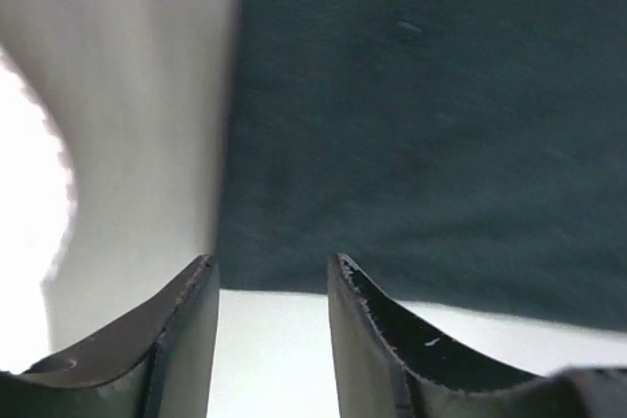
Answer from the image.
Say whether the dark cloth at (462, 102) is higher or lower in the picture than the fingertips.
higher

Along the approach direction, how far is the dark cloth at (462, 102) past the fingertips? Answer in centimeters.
5.4

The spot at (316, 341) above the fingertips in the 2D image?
no

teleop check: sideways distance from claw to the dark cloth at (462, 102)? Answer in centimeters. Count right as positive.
+6.2

